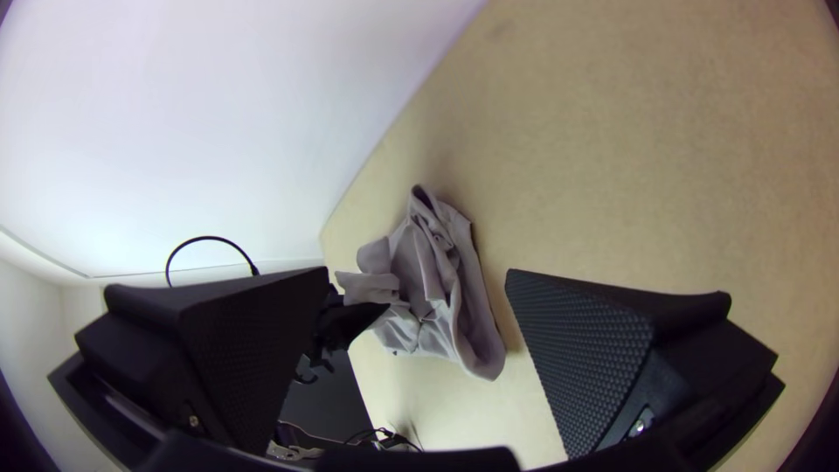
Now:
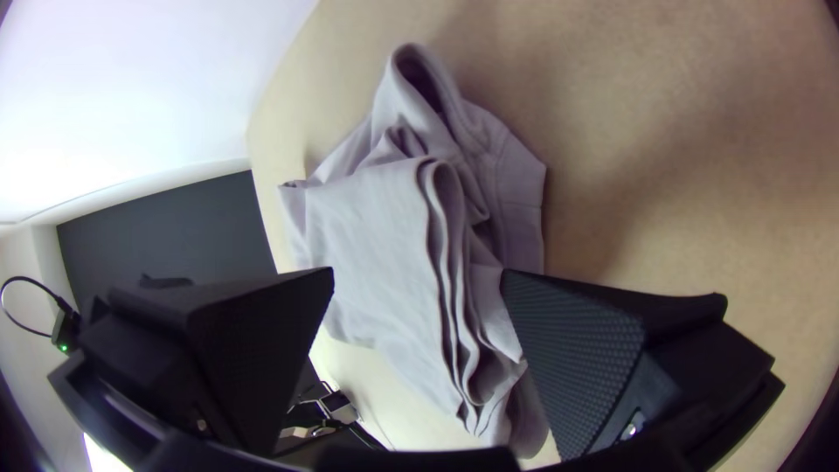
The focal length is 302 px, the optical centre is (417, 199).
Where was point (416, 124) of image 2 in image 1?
[422, 213]
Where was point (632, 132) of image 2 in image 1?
[492, 201]
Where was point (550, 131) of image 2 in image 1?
[469, 208]
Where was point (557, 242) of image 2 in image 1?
[480, 252]
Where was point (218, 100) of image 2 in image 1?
[304, 209]
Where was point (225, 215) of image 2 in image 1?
hidden
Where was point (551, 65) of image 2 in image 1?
[466, 183]
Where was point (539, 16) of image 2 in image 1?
[461, 164]
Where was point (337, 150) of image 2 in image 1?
[393, 234]
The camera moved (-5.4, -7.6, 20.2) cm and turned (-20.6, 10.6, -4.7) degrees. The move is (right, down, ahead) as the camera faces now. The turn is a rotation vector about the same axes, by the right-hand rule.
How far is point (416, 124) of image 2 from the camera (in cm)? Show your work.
Match in image 1: (422, 213)
Lens distortion: small
Without the rotation = (422, 213) rotated by (20.6, -10.6, 4.7) degrees = (367, 98)
Parallax in x = 367 − 416 = -49 px
Pixels from centre = 367 − 417 = -50 px
Depth = (focal length × move right − pixels from centre × move ahead) / parallax = (302 × (-5.4) − (-50) × 20.2) / (-49) = (-1630.8 − (-1010)) / (-49) = -620.8 / (-49) = 12.7 cm
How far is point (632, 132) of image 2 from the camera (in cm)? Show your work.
Match in image 1: (492, 201)
Lens distortion: too large to triangulate
Estimated depth ≈ 8.8 cm
